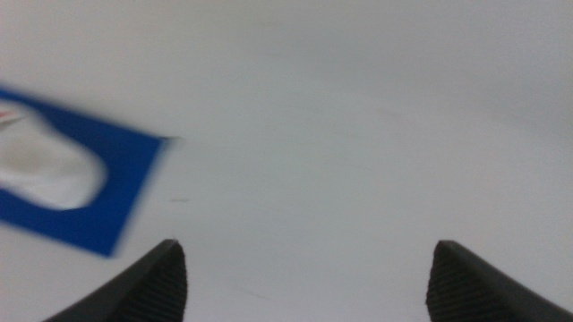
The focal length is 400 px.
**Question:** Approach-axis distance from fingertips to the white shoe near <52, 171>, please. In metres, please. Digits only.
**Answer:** 0.202

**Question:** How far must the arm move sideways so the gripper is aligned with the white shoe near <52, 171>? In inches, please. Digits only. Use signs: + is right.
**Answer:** -7.7

